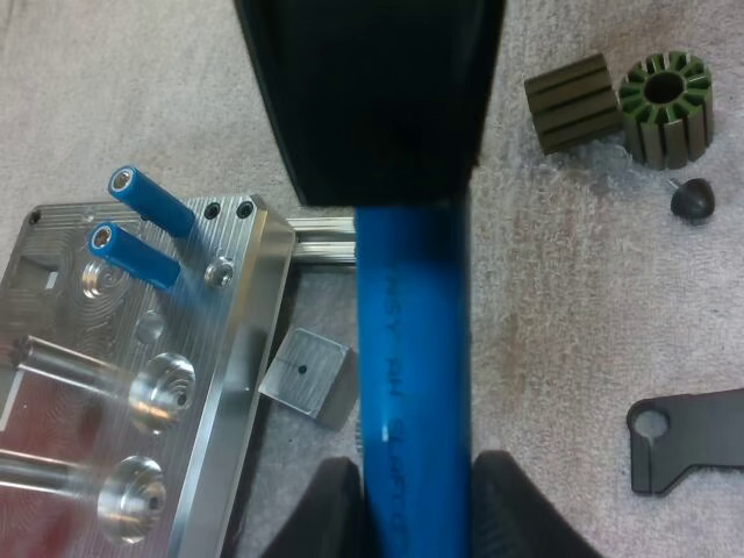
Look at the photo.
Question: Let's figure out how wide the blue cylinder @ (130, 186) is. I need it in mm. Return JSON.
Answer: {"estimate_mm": 17}

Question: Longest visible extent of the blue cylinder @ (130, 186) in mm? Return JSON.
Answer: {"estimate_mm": 48}

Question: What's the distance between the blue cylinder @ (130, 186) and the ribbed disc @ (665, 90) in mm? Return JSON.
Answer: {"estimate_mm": 260}

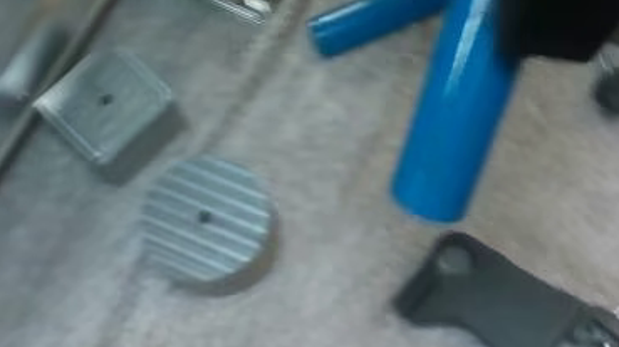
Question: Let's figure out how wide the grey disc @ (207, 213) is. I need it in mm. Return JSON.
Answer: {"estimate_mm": 49}

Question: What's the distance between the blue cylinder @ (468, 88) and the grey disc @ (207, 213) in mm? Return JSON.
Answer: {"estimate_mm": 207}

